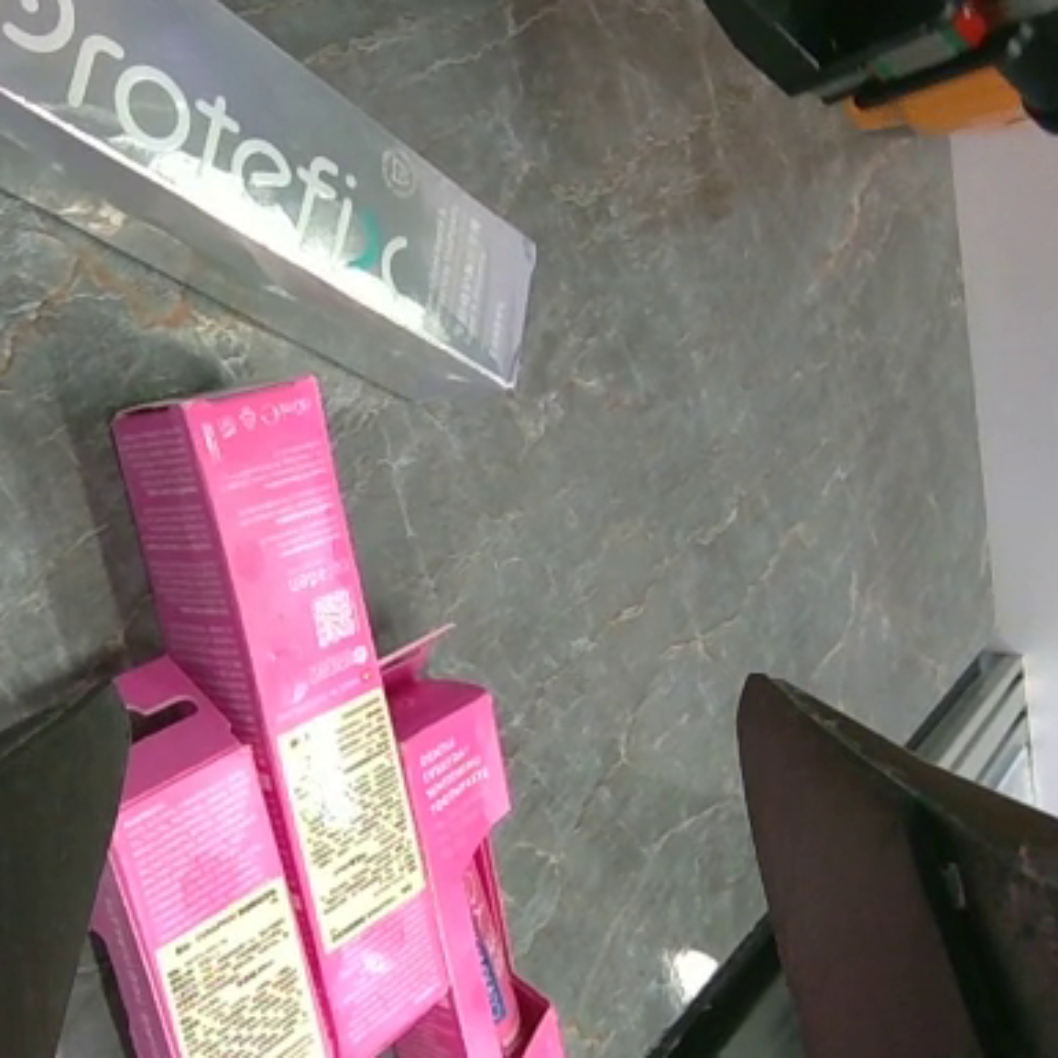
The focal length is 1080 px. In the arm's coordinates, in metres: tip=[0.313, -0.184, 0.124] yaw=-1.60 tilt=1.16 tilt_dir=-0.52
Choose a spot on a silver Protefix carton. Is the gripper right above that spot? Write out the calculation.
Silver Protefix carton: pixel (26, 45)
Spot straight below the gripper: (37, 686)
Error right in the picture ≈ -0.026 m
Error up in the picture ≈ 0.113 m
Picture right, in the arm's axes = (cos(yaw), sin(yaw)) = (cos(-1.60), sin(-1.60)) = (-0.029, -1.000)
Picture up, in the arm's axes = (-sin(yaw), cos(yaw)) = (1.000, -0.029)
Move = error right · picture right + error up · picture up = -0.026 · (-0.029, -1.000) + 0.113 · (1.000, -0.029) = (0.114, 0.023) m
Target = tip + move = (0.313, -0.184) + (0.114, 0.023) = (0.427, -0.161) m
Length of the move = √(0.114² + 0.023²) = 0.116 m
Lined up (within 0.02 m)? 0.116 ≥ 0.02, so no
